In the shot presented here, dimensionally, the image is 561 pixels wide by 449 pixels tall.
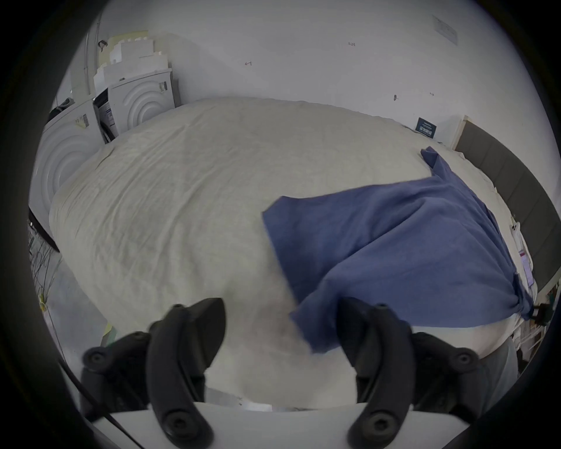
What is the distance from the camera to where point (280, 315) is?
0.121m

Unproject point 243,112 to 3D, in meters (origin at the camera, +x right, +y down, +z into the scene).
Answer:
(-0.134, -0.401, 0.491)

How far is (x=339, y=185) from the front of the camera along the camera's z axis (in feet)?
0.748

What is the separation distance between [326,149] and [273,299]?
291 millimetres

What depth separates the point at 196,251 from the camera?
0.490 ft

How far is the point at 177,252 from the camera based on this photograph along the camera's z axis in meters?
0.147

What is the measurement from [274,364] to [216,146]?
358mm

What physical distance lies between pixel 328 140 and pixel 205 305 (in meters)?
0.381

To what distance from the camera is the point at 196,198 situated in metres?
0.196

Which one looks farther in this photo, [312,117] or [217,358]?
[312,117]

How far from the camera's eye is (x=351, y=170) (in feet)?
0.846

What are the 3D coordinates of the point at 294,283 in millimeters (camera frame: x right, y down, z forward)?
(11, 48, 132)

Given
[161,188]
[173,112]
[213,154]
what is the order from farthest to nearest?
[173,112] → [213,154] → [161,188]

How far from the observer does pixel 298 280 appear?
13.3 centimetres

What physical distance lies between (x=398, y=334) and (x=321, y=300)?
78 mm

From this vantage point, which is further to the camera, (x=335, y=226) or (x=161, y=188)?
(x=161, y=188)

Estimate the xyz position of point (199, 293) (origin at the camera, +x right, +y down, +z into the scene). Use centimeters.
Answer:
(-7.1, 6.0, 12.5)

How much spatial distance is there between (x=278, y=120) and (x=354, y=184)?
327mm

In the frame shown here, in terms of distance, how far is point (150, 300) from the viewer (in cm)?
11.4

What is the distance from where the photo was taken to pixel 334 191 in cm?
21.8

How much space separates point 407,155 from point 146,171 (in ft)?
2.095

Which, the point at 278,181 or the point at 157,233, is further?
the point at 278,181

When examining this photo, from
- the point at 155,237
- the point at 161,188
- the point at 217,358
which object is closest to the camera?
the point at 217,358
